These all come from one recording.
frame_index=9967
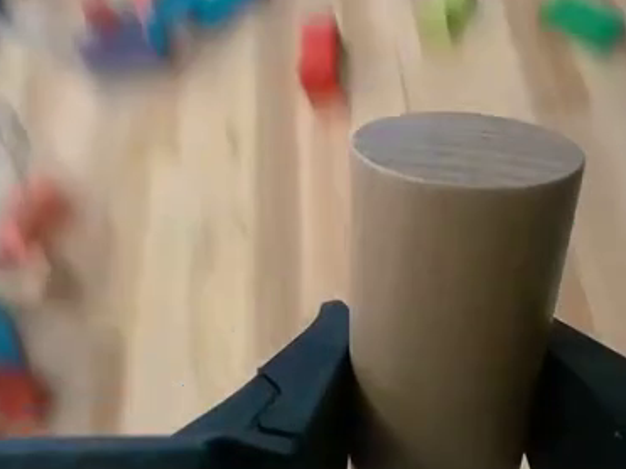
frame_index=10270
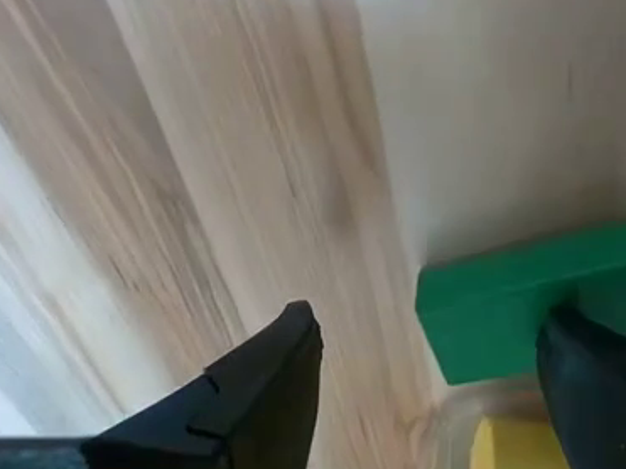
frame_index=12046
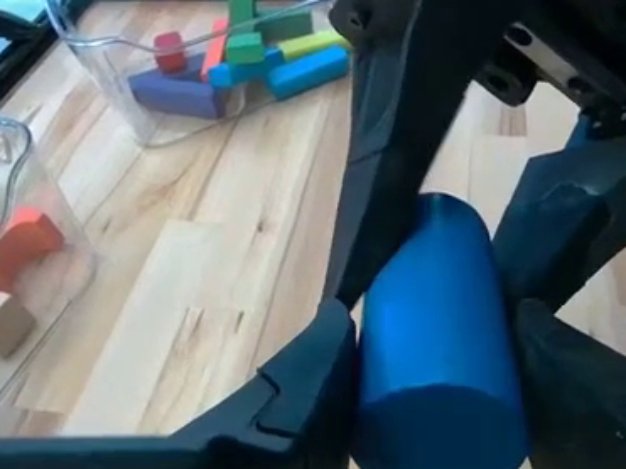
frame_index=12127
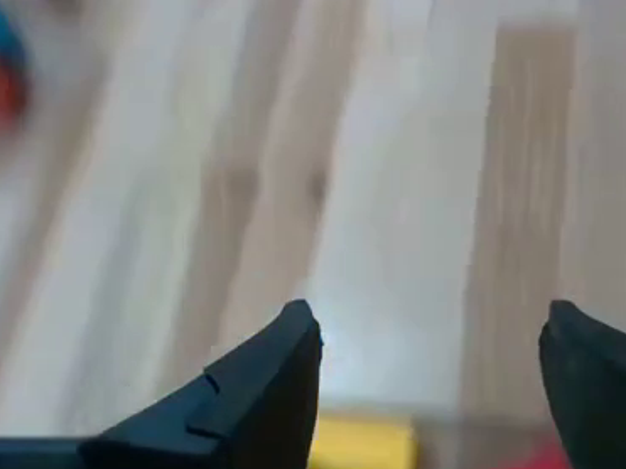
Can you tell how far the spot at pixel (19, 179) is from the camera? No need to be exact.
380 millimetres
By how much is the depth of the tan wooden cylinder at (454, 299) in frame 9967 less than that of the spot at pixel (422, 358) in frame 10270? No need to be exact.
53 millimetres
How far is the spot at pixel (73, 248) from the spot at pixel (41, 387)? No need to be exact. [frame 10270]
55 millimetres
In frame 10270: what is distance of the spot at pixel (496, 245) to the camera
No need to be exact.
101 millimetres
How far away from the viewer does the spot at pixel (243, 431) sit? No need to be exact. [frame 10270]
63 millimetres
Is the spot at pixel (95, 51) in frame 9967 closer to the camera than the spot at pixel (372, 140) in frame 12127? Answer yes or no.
no
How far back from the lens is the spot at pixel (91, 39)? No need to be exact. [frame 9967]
554 millimetres
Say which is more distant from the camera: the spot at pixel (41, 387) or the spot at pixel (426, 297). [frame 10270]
the spot at pixel (41, 387)
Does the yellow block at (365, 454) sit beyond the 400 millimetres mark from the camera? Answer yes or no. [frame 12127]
no
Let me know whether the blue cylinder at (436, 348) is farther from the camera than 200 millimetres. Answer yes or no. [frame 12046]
no
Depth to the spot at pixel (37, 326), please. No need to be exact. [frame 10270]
141 millimetres
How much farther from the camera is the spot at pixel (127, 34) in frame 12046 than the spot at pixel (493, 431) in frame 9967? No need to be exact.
530 millimetres
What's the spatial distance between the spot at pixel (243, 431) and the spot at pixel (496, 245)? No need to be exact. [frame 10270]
60 millimetres
